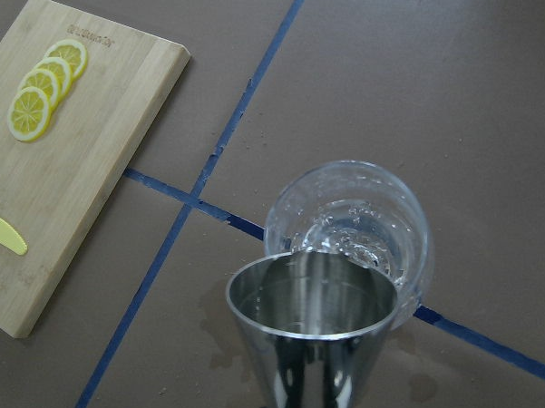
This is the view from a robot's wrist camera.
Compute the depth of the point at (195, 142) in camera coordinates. ~422 mm.
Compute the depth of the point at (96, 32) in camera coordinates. ~474 mm.
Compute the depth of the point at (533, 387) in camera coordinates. ~298 mm.
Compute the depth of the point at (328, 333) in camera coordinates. ~199 mm.
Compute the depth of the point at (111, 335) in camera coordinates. ~389 mm.
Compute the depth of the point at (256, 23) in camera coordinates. ~443 mm.
